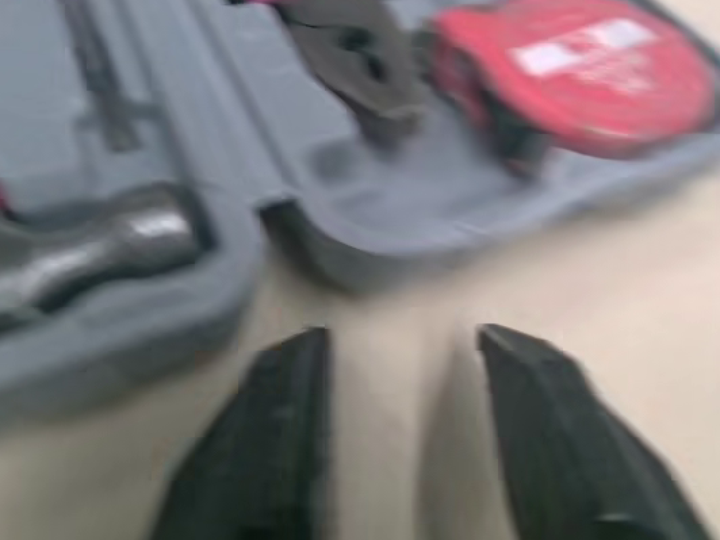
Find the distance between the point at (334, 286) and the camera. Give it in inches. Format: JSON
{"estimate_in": 4.4}
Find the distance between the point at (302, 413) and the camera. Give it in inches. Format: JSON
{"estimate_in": 2.7}
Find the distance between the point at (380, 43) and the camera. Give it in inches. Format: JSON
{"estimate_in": 5.1}
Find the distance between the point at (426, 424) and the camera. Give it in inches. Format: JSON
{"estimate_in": 3.9}
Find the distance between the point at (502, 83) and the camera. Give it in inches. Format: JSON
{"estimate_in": 4.7}
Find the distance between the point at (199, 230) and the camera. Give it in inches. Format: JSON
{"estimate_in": 3.8}
